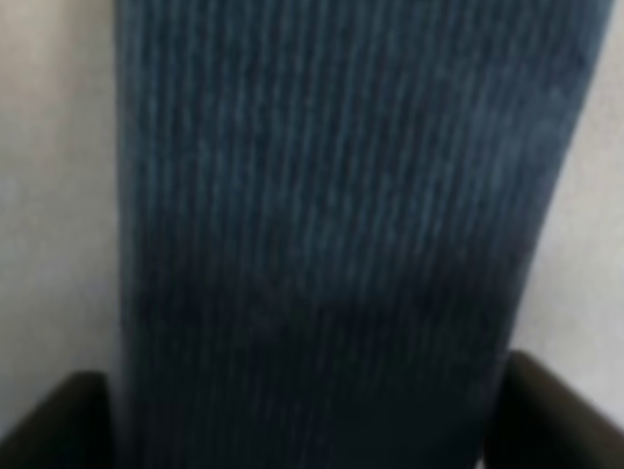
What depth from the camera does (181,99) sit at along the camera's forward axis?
8.2 centimetres

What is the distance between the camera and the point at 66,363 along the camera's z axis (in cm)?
12.7

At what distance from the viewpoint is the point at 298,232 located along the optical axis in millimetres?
88

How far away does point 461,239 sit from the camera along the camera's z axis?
0.089m

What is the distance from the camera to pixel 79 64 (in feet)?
0.351

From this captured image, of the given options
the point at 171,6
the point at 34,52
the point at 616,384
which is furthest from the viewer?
the point at 616,384

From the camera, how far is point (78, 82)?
10.8 cm

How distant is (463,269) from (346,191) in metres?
0.019

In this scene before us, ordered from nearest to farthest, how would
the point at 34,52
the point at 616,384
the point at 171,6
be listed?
1. the point at 171,6
2. the point at 34,52
3. the point at 616,384

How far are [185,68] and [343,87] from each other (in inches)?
0.70

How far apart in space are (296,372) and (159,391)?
0.060 ft

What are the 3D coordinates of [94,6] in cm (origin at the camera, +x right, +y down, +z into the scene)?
(-3.1, -3.2, 10.4)

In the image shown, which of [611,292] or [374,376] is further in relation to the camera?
[611,292]

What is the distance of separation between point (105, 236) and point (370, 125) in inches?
2.16

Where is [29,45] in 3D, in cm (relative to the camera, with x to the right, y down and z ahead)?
(-4.0, -2.7, 10.6)

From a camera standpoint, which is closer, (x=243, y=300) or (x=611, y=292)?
(x=243, y=300)

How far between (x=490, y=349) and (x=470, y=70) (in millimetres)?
38

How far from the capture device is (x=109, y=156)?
0.369 ft

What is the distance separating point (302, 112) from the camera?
0.270ft

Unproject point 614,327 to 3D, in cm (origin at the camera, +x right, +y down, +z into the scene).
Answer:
(5.5, 1.7, 12.8)

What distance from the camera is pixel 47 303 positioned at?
122 millimetres

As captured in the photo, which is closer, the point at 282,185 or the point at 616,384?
the point at 282,185

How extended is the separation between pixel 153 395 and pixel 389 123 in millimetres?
47
